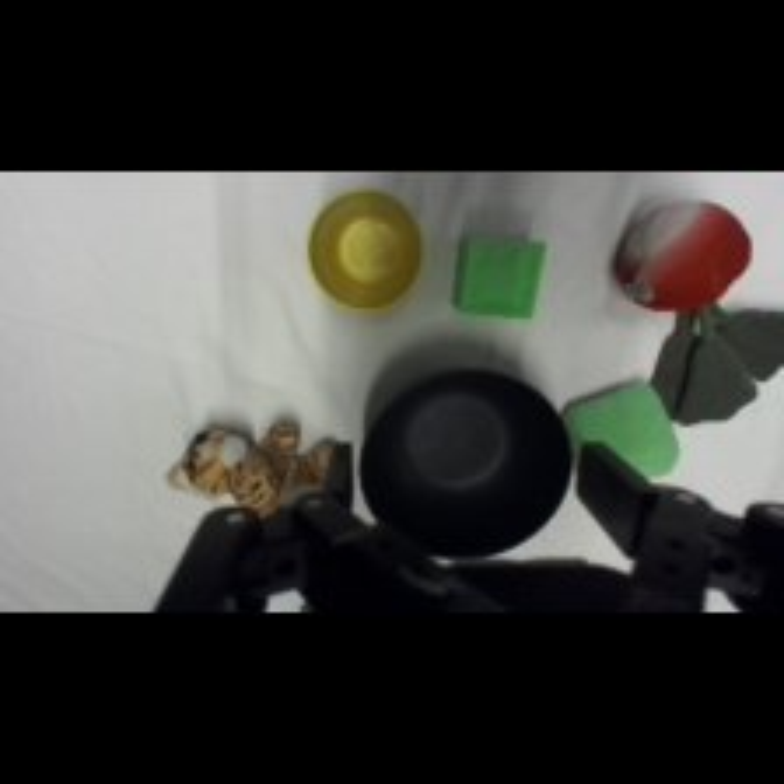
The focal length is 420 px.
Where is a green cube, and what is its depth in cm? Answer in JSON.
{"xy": [498, 274], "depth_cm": 31.5}
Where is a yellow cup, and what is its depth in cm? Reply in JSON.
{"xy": [365, 250], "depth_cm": 35.7}
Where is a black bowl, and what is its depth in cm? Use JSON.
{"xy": [467, 460], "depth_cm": 41.4}
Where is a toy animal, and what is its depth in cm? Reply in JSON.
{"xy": [250, 467], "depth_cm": 37.8}
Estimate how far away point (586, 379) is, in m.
0.391
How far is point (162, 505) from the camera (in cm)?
44.6
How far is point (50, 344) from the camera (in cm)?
39.3
